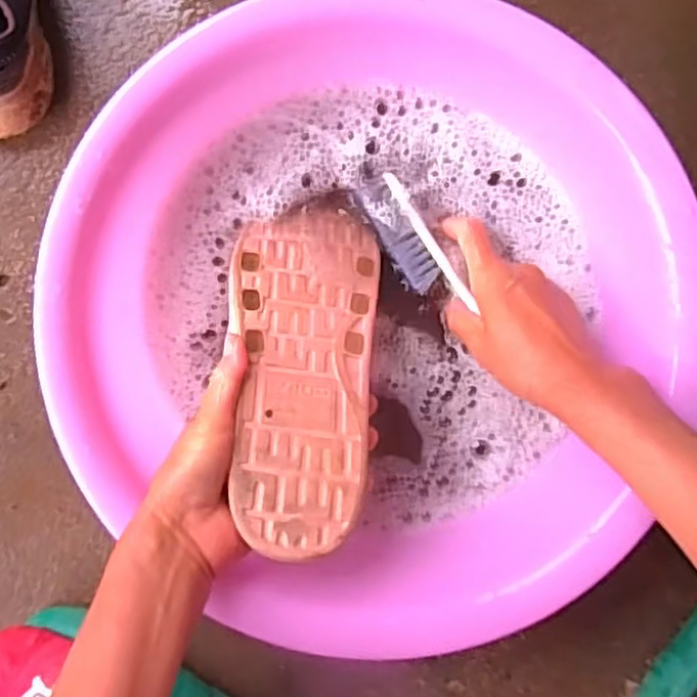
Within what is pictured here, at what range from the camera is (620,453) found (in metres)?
0.387

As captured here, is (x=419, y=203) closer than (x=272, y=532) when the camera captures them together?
No

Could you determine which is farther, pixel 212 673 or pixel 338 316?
pixel 212 673

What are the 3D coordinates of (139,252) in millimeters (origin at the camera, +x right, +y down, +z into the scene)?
(-142, -66, 455)

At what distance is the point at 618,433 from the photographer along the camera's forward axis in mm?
388

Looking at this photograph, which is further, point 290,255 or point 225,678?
point 225,678

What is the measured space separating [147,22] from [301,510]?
374 millimetres

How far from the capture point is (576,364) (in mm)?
410

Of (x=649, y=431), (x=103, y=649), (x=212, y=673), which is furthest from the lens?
(x=212, y=673)

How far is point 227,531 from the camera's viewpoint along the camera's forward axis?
0.400 m

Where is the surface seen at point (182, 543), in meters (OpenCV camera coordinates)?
(-0.090, 0.102, 0.385)

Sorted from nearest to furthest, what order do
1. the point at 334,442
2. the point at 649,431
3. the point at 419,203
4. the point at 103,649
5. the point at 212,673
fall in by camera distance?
the point at 103,649, the point at 649,431, the point at 334,442, the point at 419,203, the point at 212,673

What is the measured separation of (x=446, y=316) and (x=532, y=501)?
5.00 inches

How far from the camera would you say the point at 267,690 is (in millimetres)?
555

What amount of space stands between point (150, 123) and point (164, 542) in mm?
242

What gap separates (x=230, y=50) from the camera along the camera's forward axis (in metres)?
0.406

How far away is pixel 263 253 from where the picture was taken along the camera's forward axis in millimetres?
467

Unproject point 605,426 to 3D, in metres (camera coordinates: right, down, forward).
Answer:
(0.131, 0.037, 0.393)

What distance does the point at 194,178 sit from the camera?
0.466 metres

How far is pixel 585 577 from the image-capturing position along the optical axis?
0.432 metres

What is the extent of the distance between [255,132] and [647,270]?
26.6 centimetres

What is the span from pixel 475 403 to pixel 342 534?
5.43 inches

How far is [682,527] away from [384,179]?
260 mm
